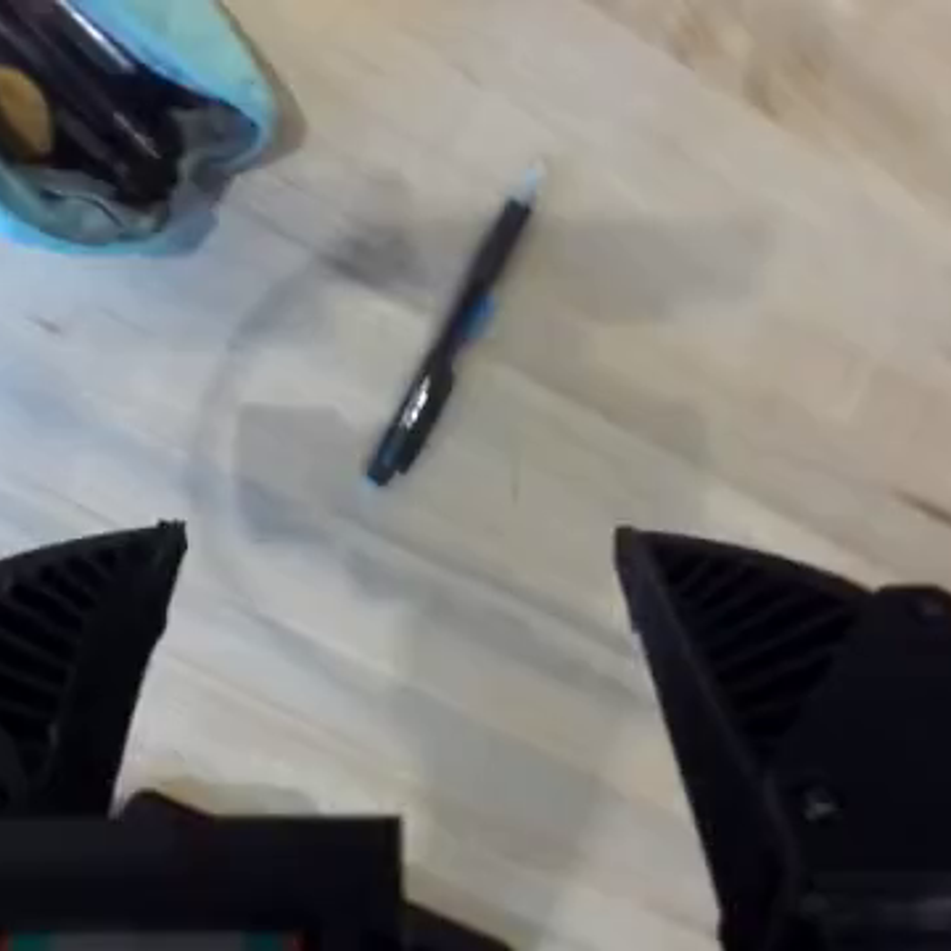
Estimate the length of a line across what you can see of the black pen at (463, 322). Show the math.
True span ≈ 14.3 cm
Edge pixels: (381, 484), (544, 167)
Span in pixels = √((544 - 381)² + (484 - 167)²) = 356 px
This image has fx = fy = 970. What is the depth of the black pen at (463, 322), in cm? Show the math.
Depth = focal length · true span / span in pixels = 970 · 14.3 / 356 = 39.0 cm
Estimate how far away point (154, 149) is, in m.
0.350
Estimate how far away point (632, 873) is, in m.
0.454
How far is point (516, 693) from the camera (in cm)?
43.3
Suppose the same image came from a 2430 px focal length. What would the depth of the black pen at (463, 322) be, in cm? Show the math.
Depth = focal length · true span / span in pixels = 2430 · 14.3 / 356 = 97.6 cm
